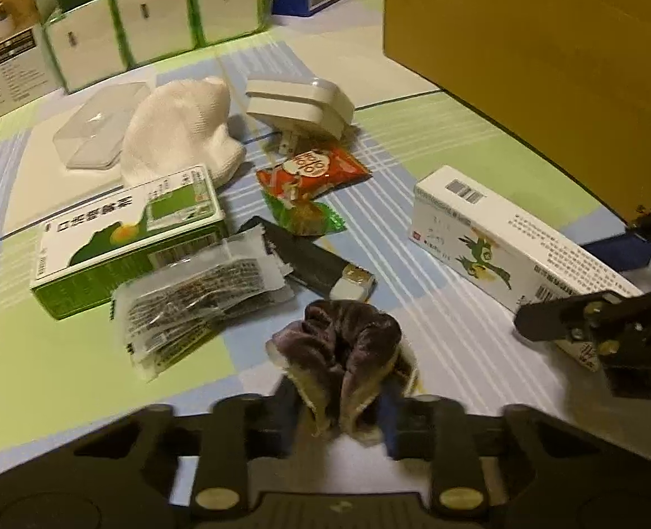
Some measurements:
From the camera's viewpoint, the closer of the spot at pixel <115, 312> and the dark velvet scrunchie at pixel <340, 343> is the dark velvet scrunchie at pixel <340, 343>.
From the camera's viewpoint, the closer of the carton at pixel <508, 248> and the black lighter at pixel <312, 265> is the carton.
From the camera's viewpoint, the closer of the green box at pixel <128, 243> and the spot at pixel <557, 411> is the spot at pixel <557, 411>.
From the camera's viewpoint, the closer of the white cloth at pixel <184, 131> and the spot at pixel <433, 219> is the spot at pixel <433, 219>.
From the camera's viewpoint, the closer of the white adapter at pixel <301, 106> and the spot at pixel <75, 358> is the spot at pixel <75, 358>.
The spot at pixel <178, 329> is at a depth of 18.1 cm.
